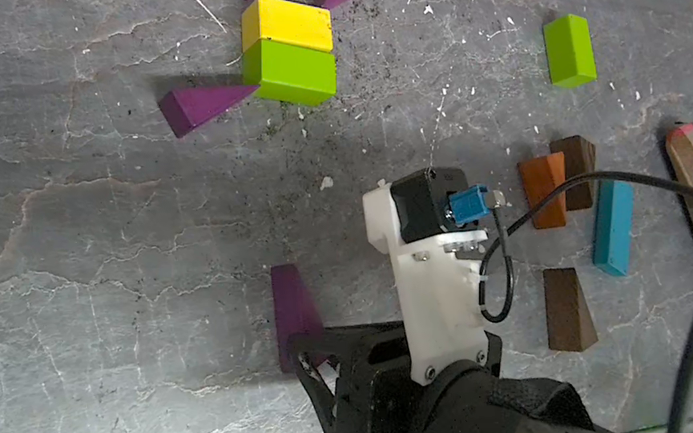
Query: How far is the spot at pixel (x=65, y=2) from the spot at pixel (x=278, y=360)? Measure in m. Just the number.
Result: 0.252
Query: Next: the spot at pixel (x=203, y=358) or the spot at pixel (x=536, y=229), which is closer to the camera?
Result: spot at pixel (x=203, y=358)
Query: Please report the distance between the lens and the spot at pixel (x=216, y=174). Measure in m. Just the number.
Result: 0.344
Query: Which is closer to where the photo was taken from, the spot at pixel (x=278, y=360) or the spot at pixel (x=75, y=361)?
Result: spot at pixel (x=75, y=361)
Query: How much distance lies between the spot at pixel (x=230, y=220) and the spot at pixel (x=216, y=174), point to point? Measure in m. Just the number.
Result: 0.030
Query: Please report the distance between the lens and the spot at pixel (x=230, y=220). Measure in m. Just the number.
Result: 0.346
Query: What's the camera depth reading for the spot at pixel (x=65, y=2)? Measure in m. Just the number.
Result: 0.296
